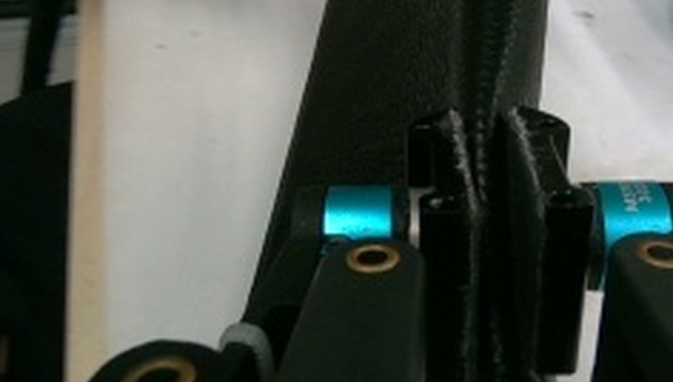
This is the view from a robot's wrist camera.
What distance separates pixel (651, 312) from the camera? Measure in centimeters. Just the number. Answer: 6.3
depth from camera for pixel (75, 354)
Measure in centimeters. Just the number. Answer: 21.6
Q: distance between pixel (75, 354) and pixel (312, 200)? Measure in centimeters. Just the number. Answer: 15.4
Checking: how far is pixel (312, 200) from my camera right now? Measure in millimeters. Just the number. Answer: 96
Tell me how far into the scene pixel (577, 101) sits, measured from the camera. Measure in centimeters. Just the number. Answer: 29.0
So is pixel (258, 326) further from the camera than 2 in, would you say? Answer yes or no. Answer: Yes.
